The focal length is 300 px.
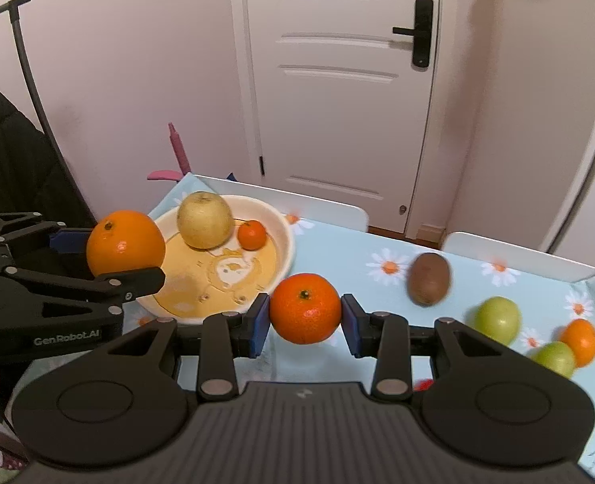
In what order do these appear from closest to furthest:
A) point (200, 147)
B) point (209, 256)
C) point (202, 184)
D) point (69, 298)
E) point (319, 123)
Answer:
1. point (69, 298)
2. point (209, 256)
3. point (202, 184)
4. point (200, 147)
5. point (319, 123)

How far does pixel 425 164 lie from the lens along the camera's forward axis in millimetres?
1155

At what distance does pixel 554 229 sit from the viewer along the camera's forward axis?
331 millimetres

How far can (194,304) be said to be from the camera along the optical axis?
0.310 m

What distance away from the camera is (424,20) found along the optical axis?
2.455 feet

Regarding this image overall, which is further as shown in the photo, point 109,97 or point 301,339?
point 109,97

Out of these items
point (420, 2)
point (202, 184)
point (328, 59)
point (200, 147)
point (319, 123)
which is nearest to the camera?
point (202, 184)

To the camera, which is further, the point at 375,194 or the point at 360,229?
the point at 375,194

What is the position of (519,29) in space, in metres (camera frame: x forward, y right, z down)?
(0.420, 0.527, -0.503)

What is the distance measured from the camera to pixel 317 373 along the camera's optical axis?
259mm

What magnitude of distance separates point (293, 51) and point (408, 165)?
68.1cm

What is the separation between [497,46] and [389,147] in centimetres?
63.6

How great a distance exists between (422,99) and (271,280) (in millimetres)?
1003

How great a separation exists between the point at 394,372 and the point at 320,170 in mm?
1382

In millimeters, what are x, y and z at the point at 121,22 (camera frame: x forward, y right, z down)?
(568, -513, -625)

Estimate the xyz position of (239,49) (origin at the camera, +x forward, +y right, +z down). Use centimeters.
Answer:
(108.4, -25.7, -83.0)

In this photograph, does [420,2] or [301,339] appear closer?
[301,339]

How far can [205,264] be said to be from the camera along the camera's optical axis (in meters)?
0.353

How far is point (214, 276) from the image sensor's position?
0.339 m

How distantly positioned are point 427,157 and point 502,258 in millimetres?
930

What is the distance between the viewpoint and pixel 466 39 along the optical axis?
73.7 centimetres

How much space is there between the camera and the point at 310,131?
126.3cm

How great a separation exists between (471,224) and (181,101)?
42.79 inches
